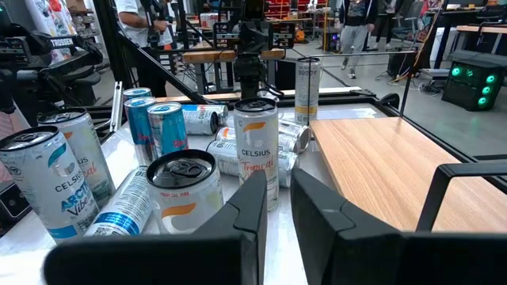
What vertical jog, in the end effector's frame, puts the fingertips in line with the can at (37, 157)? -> 4.9 cm down
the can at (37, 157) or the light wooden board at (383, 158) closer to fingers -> can
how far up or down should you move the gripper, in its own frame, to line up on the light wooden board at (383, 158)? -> 11.1 cm down
